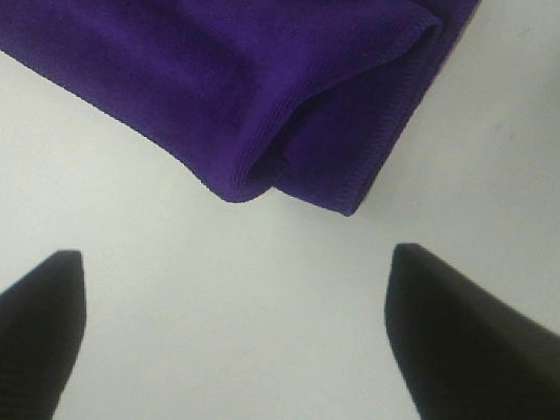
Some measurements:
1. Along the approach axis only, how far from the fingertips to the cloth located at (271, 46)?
In the gripper's forward direction, the gap from the tips to the cloth located at (271, 46) measures 11 centimetres.
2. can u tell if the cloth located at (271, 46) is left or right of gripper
With respect to the fingers, the cloth located at (271, 46) is located on the right.
